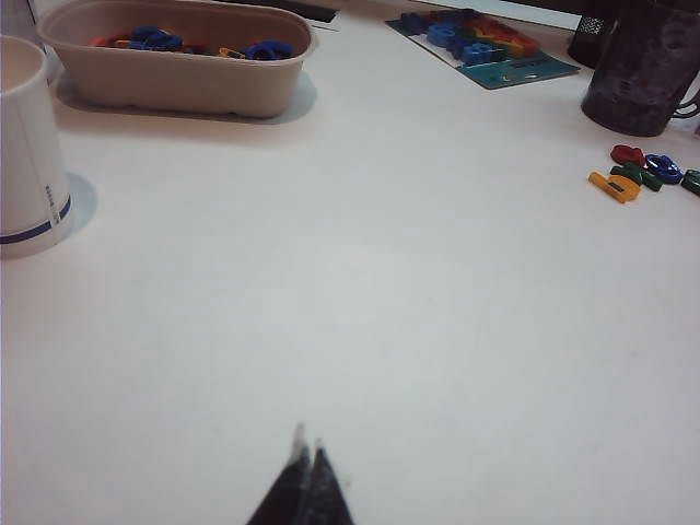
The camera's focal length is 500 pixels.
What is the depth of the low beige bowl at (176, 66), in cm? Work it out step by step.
Real size ≈ 15.8 cm
Opposite edges: (50, 46), (302, 64)
Apparent size = √((302 − 50)² + (64 − 46)²) = 253 px
Depth = focal length × real size ÷ apparent size = 500 × 15.8 ÷ 253 = 31.2 cm
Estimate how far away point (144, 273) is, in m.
0.246
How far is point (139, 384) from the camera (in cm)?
20.2
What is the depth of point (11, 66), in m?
0.233
